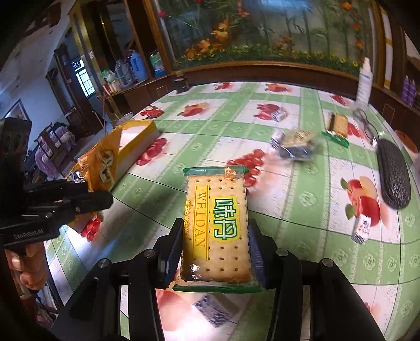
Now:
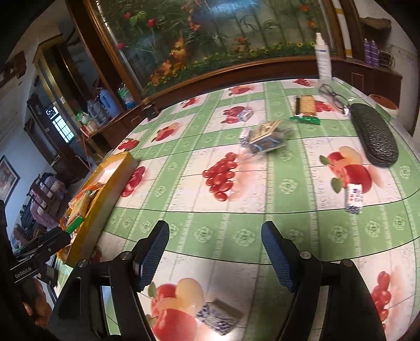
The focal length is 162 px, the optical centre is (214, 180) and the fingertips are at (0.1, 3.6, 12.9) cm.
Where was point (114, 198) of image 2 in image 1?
[128, 164]
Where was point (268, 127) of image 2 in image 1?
[303, 137]
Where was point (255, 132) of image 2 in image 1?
[288, 137]
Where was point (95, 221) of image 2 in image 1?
[103, 184]
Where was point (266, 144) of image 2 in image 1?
[298, 153]
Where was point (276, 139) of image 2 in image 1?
[307, 151]
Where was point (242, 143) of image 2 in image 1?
[273, 143]
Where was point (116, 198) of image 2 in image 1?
[130, 164]
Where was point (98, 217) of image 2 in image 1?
[107, 181]
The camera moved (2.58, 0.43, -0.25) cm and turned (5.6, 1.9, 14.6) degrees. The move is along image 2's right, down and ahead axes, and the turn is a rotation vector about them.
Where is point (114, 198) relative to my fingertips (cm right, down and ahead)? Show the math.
In image 1: (128, 164)
Lens distortion: too large to triangulate
Depth ≈ 29.3 cm
Right of the camera ≈ -21.0 cm
Down from the camera ≈ 3.9 cm
Offset = (right, down, depth) - fingertips = (-21.0, 3.9, 29.3) - (0.1, 3.6, 12.9) = (-21.1, 0.3, 16.4) cm
Between the fingers? no
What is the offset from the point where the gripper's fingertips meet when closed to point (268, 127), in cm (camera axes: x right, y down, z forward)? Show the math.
In image 1: (303, 137)
Lens distortion: too large to triangulate
Depth ≈ 21.2 cm
Right of the camera ≈ 7.7 cm
Down from the camera ≈ -7.5 cm
Offset = (right, down, depth) - fingertips = (7.7, -7.5, 21.2) - (0.1, 3.6, 12.9) = (7.6, -11.1, 8.3) cm
Between the fingers? no
